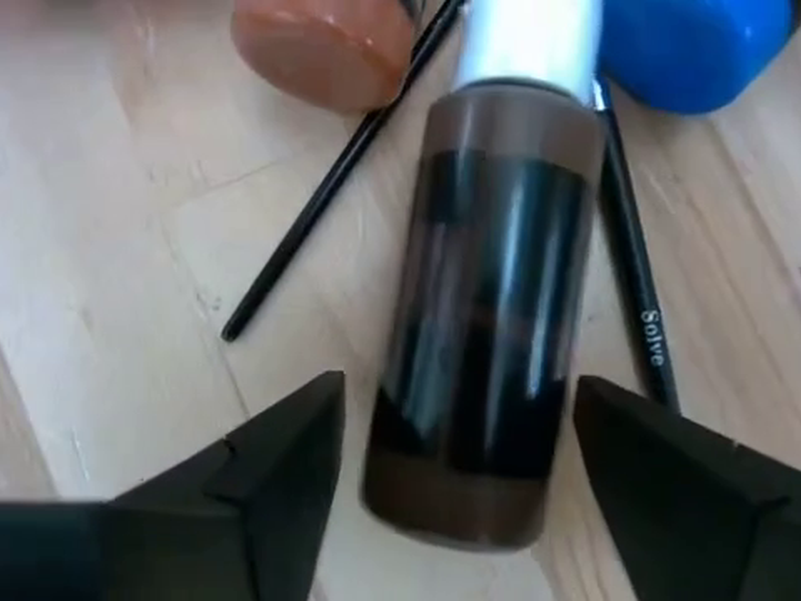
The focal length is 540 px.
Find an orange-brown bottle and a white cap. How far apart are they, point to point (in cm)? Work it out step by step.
Orange-brown bottle: at (327, 47), depth ≈ 9.5 cm
White cap: at (531, 40), depth ≈ 9.1 cm
Gap in the image plane ≈ 3.5 cm
Depth gap = 9.5 - 9.1 = 0.4 cm
Straight-line distance = √(gap in the image plane² + depth gap²) = √(3.5² + 0.4²) = 3.5 cm
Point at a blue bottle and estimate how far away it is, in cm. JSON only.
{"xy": [686, 50], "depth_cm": 9.9}
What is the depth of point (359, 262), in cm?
11.8
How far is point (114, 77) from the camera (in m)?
0.120
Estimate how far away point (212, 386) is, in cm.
11.6
